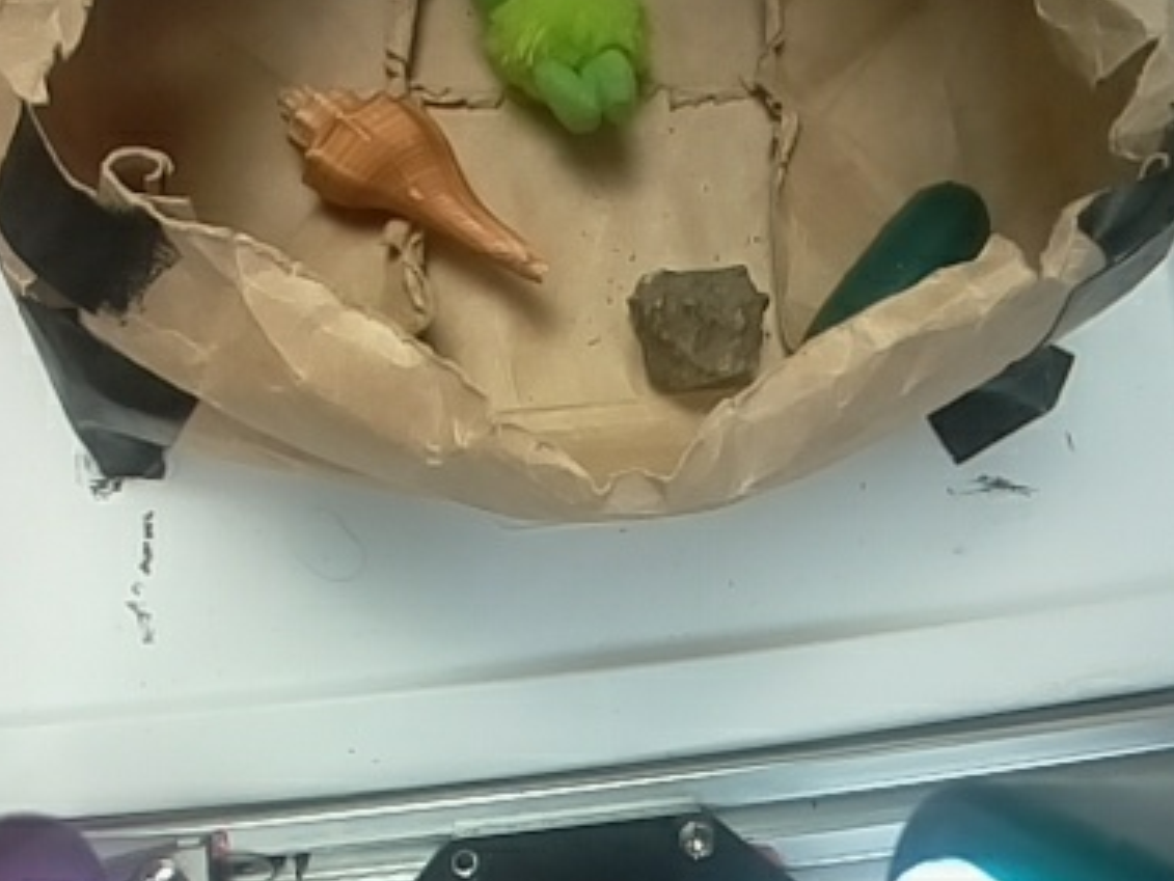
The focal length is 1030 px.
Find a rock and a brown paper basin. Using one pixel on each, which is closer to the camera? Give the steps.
Rock: pixel (695, 325), depth: about 27.3 cm
Brown paper basin: pixel (456, 424), depth: about 16.2 cm
Depths: 16.2 < 27.3
Closer: brown paper basin
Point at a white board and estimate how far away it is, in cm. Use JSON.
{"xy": [552, 614], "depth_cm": 28.5}
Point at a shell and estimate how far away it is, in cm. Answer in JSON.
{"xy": [406, 182], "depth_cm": 26.3}
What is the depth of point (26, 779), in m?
0.288
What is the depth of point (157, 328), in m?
0.168
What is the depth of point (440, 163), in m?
0.264
